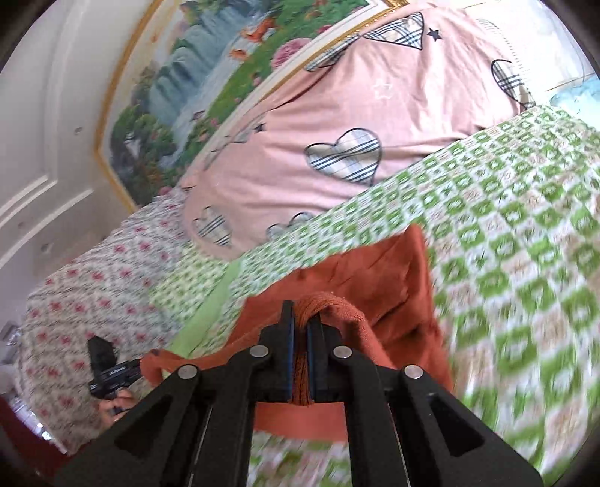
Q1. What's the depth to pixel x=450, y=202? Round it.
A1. 33 cm

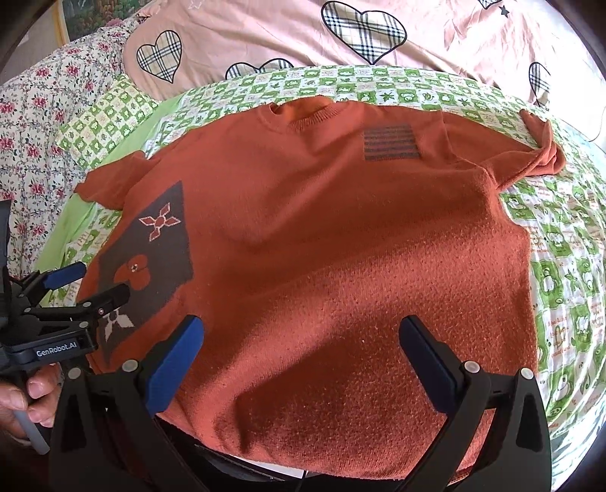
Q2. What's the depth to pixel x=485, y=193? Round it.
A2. 14 cm

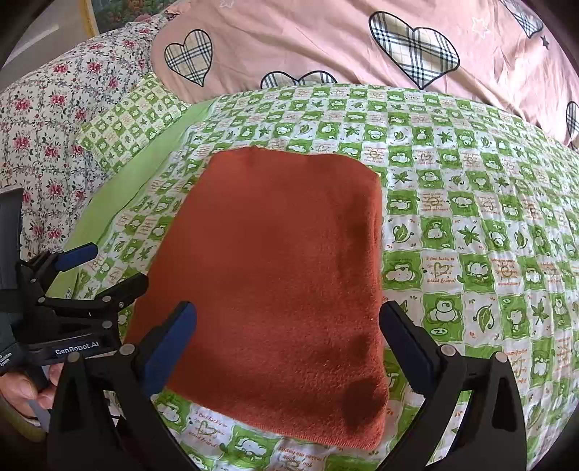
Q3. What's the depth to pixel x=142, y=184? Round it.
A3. 40 cm

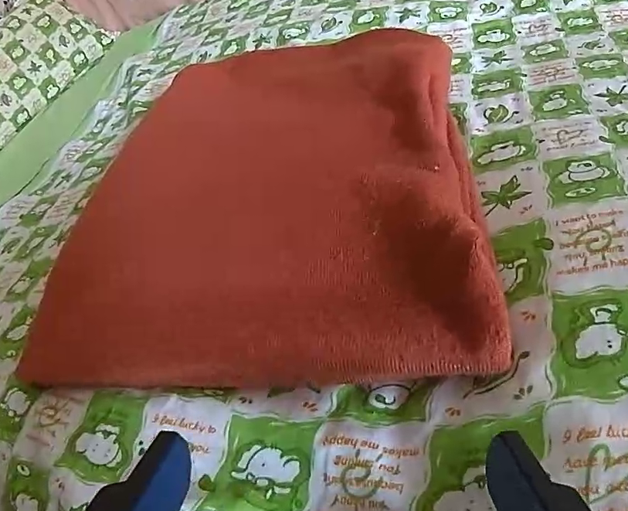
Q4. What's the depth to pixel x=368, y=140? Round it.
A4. 23 cm

